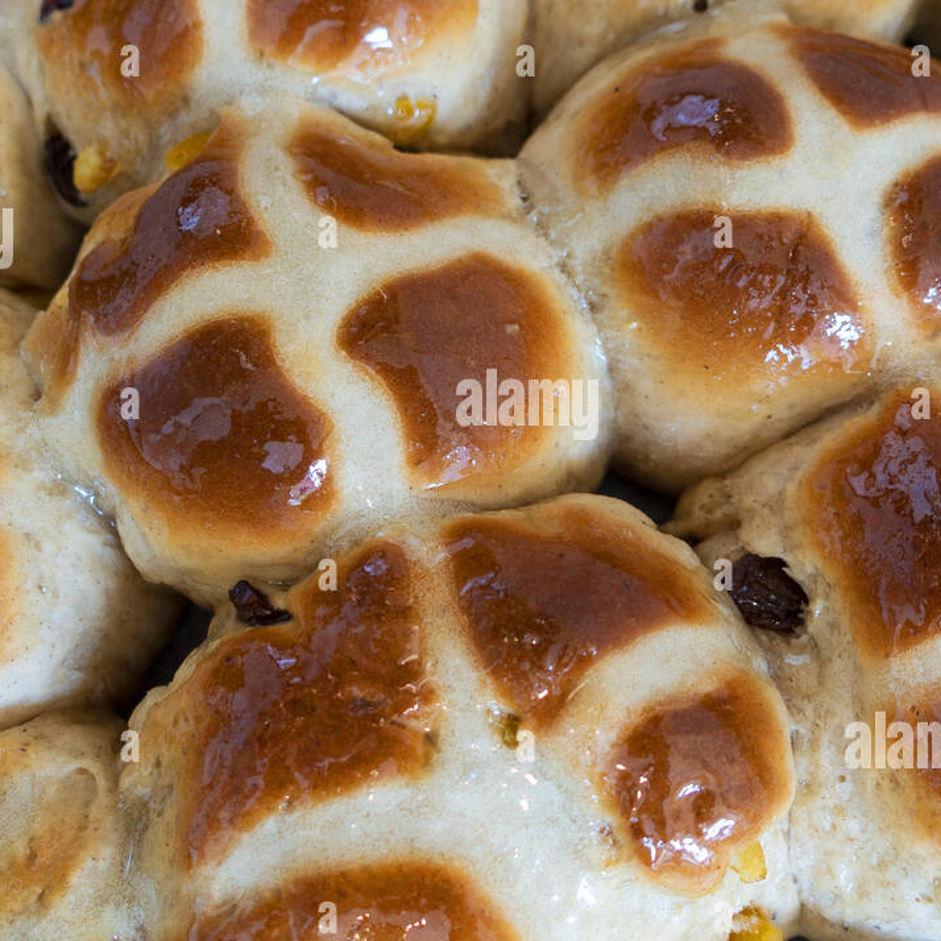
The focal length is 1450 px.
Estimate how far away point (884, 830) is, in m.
0.178
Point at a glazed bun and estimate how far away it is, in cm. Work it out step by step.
Position in the image: (473, 765)
Edge pixels: (144, 811), (782, 718)
Size in the image = √((782 − 144)² + (811 − 718)²) = 645 px
Physical size ≈ 7.5 cm
Depth = focal length × physical size ÷ size in the image = 1450 × 7.5 ÷ 645 = 16.9 cm
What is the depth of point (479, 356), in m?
0.184
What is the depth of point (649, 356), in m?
0.196
